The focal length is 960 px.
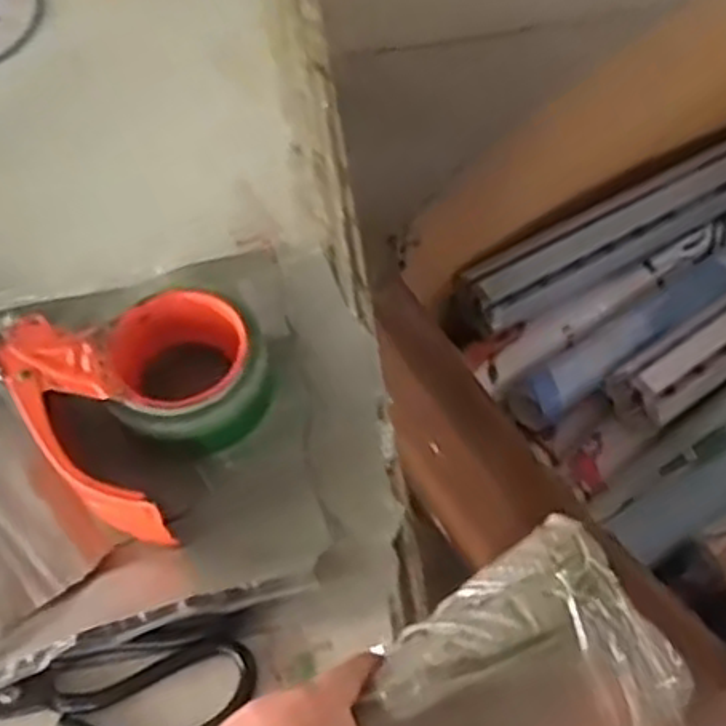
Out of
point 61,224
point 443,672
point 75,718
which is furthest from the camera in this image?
point 61,224

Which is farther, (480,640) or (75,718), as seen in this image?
(75,718)

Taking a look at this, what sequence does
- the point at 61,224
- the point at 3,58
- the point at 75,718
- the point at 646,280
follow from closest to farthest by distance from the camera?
the point at 75,718
the point at 61,224
the point at 3,58
the point at 646,280

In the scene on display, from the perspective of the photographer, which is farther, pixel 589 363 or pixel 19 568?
pixel 589 363

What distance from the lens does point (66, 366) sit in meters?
0.55

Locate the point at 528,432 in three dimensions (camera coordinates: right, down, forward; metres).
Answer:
(0.192, 0.081, 1.102)

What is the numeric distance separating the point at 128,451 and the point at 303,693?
0.24 metres

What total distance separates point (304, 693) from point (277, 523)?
159 millimetres

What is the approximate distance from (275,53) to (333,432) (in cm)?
33.3

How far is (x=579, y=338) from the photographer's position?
1.14 metres

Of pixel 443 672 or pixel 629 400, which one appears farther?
pixel 629 400

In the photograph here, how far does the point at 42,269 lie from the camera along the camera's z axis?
672 mm

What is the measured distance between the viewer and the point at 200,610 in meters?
0.49

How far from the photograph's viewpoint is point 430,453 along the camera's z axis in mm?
1064

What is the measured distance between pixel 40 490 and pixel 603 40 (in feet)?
6.23

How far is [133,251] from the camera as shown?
0.68 meters

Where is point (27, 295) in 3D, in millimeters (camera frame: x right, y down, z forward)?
(-220, -43, 656)

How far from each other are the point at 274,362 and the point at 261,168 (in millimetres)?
166

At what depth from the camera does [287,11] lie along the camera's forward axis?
0.78 m

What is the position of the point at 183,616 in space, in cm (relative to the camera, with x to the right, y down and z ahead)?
(-9.2, 13.0, 48.7)

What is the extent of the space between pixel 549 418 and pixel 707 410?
184 mm

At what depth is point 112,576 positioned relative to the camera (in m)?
0.53

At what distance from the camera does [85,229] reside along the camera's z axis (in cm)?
69.1
